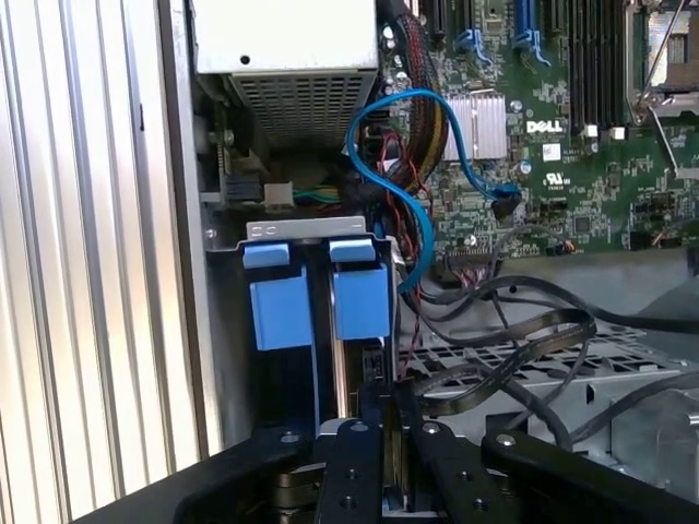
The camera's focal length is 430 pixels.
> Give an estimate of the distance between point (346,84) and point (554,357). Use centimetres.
That's roughly 21.3 centimetres.
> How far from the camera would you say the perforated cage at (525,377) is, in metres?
Looks like 0.249 metres.
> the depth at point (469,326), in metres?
Its depth is about 0.324 metres.
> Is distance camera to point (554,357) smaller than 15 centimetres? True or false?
false
